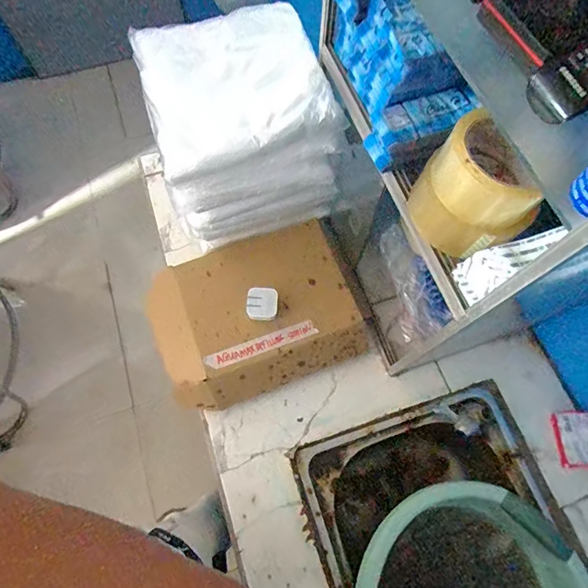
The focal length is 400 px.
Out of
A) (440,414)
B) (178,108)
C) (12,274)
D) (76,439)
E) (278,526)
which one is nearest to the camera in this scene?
(178,108)

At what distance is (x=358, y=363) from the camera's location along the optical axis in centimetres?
69.5

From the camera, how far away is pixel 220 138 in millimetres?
511

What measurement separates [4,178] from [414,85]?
182.0cm

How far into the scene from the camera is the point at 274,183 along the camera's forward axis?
56.5 cm

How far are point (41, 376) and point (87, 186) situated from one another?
82.6cm

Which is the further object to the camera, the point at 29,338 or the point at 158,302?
the point at 29,338

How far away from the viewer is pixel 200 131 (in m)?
0.516

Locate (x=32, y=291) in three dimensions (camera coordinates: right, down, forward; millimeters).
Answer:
(-1054, -8, 1629)

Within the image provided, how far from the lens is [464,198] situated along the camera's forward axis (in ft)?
1.236

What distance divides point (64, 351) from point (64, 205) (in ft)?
2.031

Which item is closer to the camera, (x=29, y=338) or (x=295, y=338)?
(x=295, y=338)

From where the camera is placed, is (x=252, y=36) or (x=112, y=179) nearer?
(x=252, y=36)

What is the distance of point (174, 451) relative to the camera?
1.474 m

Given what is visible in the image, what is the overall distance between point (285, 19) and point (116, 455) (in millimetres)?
1424

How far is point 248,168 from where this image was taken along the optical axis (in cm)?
52.1

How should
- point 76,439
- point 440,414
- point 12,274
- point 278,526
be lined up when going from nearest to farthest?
1. point 278,526
2. point 440,414
3. point 76,439
4. point 12,274

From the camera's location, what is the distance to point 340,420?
661 mm

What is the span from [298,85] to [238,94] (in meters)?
0.079

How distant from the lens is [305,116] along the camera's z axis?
49.8 centimetres

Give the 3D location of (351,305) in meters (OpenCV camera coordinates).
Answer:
(0.091, 0.017, 0.633)

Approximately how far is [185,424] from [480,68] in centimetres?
147.4

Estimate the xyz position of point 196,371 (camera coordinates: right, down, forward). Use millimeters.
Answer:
(-149, 119, 617)
